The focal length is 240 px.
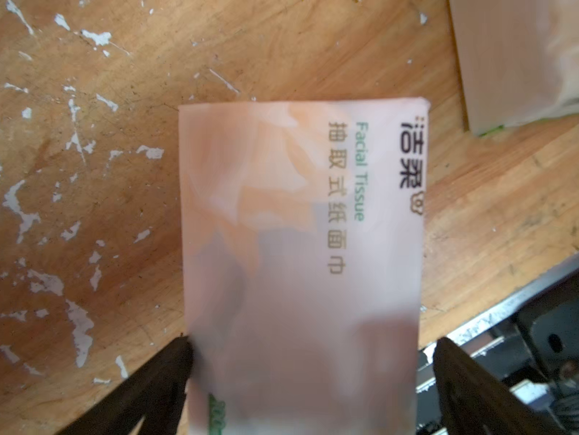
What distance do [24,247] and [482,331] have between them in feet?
0.888

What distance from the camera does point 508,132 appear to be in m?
0.123

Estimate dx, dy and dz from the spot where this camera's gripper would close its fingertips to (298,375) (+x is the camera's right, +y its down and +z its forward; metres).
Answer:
(-0.005, 0.004, -0.010)

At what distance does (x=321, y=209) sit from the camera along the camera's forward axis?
0.264ft

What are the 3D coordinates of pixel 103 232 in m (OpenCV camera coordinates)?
(-0.106, 0.008, 0.149)

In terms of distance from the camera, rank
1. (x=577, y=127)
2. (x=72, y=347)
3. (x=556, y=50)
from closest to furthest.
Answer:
(x=556, y=50)
(x=577, y=127)
(x=72, y=347)

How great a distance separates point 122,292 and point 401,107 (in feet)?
0.560

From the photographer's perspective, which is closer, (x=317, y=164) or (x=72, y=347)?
(x=317, y=164)

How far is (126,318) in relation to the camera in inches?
6.03

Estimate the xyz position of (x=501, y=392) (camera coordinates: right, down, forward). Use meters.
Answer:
(0.058, 0.044, 0.063)

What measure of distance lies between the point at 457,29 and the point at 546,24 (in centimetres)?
5.1

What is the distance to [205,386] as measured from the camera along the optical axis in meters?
0.093

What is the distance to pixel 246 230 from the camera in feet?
0.277

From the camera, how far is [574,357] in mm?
124

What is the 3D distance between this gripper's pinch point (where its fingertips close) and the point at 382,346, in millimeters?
29

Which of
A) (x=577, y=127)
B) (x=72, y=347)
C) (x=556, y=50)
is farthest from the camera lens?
(x=72, y=347)

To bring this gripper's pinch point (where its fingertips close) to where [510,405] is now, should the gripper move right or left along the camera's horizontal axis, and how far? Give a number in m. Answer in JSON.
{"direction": "right", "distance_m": 0.048}

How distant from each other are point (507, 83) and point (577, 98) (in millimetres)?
25

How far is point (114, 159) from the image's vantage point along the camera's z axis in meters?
0.145

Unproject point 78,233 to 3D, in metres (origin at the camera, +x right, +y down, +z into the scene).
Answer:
(-0.120, 0.008, 0.151)

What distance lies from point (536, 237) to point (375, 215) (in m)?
0.122

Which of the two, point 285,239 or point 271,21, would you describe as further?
point 271,21

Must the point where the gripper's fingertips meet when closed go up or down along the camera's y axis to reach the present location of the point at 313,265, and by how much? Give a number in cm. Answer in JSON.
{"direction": "up", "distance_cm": 3.3}

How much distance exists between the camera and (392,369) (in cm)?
8.3

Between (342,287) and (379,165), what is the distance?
0.040 meters

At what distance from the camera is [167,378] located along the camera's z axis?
0.086m

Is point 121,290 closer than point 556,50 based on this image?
No
